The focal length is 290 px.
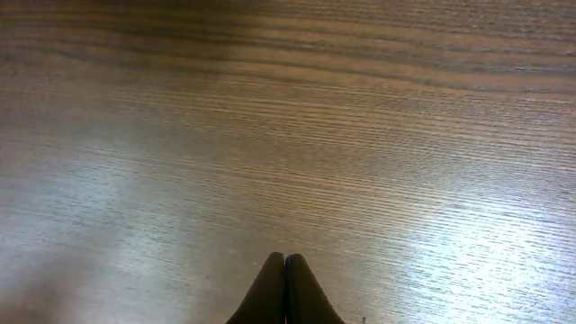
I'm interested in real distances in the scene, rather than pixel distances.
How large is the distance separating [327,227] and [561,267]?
0.475 feet

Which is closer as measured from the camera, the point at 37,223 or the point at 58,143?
the point at 58,143

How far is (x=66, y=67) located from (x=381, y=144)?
235mm

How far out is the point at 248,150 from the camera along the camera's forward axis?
203mm

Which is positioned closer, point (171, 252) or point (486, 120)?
point (486, 120)

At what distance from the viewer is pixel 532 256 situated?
181 mm

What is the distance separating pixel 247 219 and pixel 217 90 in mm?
95

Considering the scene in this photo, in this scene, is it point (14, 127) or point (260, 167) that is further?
point (14, 127)

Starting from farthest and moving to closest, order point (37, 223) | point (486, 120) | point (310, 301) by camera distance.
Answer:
point (37, 223) > point (486, 120) > point (310, 301)

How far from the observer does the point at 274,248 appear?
21.9 cm

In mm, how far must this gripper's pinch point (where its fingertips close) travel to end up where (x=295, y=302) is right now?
33

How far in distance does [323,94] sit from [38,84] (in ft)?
0.728

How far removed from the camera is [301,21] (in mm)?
174

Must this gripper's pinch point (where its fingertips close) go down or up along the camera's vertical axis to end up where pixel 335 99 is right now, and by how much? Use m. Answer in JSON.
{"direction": "up", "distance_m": 0.073}

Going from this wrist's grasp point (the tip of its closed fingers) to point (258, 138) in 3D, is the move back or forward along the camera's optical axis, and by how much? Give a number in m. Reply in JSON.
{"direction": "forward", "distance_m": 0.104}

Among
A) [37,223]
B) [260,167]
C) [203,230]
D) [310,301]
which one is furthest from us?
[37,223]

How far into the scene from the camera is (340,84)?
179mm

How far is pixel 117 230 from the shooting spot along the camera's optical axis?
0.248m

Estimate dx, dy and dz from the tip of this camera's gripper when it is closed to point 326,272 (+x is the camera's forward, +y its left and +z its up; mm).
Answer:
(120, -30, -47)

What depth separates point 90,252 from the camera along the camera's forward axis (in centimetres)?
26.1

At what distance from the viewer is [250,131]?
19.9 cm

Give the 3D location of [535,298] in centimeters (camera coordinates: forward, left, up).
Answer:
(18.7, -16.2, -8.9)

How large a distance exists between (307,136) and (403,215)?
8.2 centimetres

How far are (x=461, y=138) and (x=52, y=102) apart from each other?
11.59 inches

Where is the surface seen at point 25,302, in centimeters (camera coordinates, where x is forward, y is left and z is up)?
(30.0, 26.9, -14.6)

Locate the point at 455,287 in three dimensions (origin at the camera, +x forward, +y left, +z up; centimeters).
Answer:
(19.7, -11.6, -8.6)

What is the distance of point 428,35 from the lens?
0.162 meters
